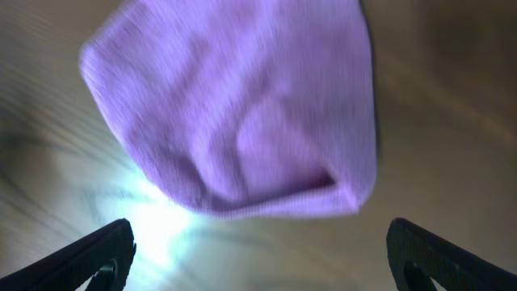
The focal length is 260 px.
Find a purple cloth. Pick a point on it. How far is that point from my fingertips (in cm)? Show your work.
Where the fingertips would meet: at (255, 240), depth ≈ 9.5 cm
Purple cloth: at (229, 80), depth ≈ 24.0 cm
Ahead = object depth - fingertip depth = 24.0 - 9.5 = 14.5 cm
Right of the fingertips ≈ -2.5 cm
Down from the fingertips ≈ -9.3 cm
Total distance = √(ahead² + right² + down²) = √(14.5² + (-2.5)² + (-9.3)²) = 17.4 cm
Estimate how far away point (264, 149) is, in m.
0.243
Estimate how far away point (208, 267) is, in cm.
26.0
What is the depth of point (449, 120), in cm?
23.4
